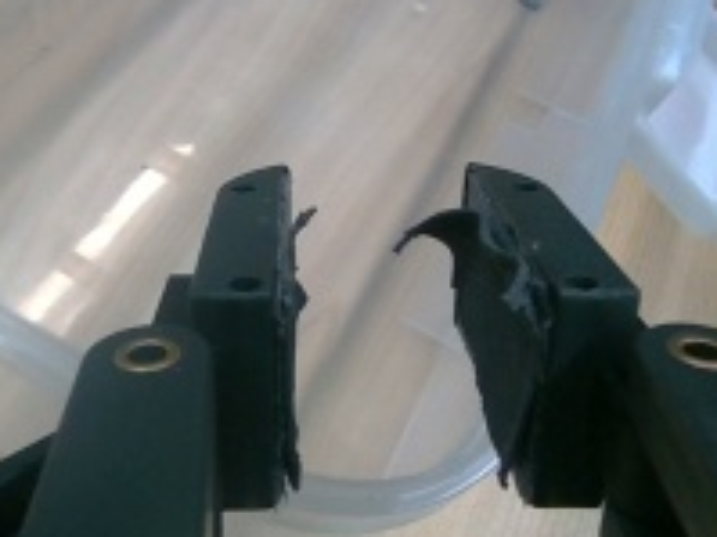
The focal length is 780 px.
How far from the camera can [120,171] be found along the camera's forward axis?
0.838ft

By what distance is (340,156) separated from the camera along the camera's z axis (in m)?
0.279

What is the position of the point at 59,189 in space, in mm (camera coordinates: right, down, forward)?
(-97, -26, 247)

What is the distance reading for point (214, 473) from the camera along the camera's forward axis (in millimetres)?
66

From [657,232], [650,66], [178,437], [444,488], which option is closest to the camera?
[178,437]

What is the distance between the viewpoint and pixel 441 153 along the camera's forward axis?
0.951ft

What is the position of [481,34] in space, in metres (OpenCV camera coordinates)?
(0.051, -0.100, 0.332)

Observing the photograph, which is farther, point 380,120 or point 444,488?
point 380,120

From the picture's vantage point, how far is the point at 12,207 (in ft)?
0.786

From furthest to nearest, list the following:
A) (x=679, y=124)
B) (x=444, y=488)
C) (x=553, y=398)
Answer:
(x=679, y=124)
(x=444, y=488)
(x=553, y=398)

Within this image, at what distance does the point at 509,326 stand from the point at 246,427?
0.108 ft

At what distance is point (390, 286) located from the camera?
0.834 ft

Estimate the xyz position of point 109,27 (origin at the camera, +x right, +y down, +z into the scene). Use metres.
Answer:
(-0.095, -0.092, 0.290)

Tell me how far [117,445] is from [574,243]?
0.056 meters

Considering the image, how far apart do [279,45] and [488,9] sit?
0.327 ft

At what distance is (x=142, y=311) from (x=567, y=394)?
0.557 ft

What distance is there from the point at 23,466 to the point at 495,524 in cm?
17.4

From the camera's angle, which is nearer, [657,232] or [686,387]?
[686,387]

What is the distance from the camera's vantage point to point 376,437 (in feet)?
0.741

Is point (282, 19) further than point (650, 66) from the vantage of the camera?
Yes

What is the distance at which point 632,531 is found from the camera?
3.06 inches

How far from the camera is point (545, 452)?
8.6 centimetres
